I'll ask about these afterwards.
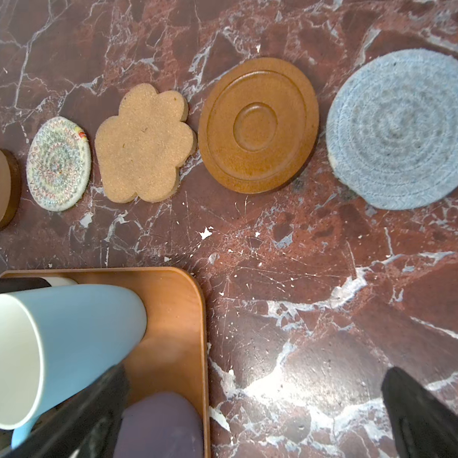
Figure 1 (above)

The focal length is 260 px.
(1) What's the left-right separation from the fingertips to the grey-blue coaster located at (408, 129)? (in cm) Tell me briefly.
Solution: Close to 11.7 centimetres right.
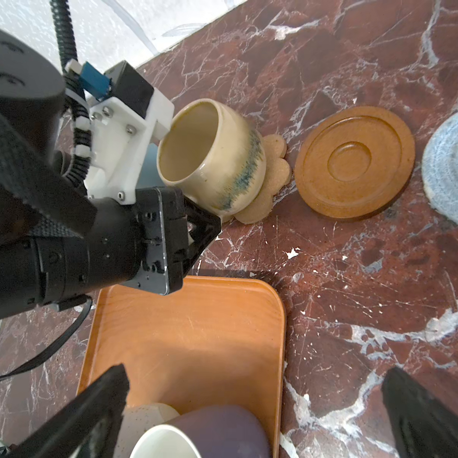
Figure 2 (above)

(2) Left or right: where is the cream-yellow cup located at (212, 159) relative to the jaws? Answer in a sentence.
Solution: I'm going with left.
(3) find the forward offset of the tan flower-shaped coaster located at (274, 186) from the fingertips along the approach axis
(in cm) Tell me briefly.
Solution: Estimated 21.7 centimetres.
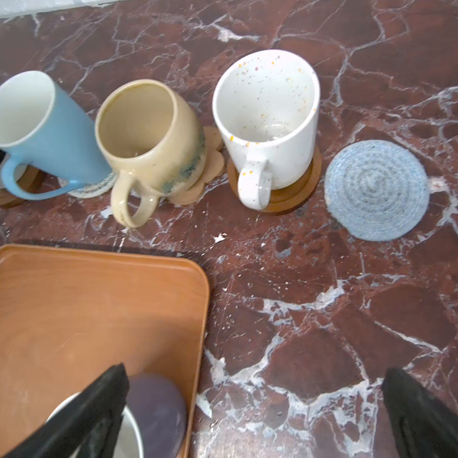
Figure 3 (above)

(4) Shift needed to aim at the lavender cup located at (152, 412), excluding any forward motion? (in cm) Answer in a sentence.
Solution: The move is 7.4 centimetres left and 11.9 centimetres down.
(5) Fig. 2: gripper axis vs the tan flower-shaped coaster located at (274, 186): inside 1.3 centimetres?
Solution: no
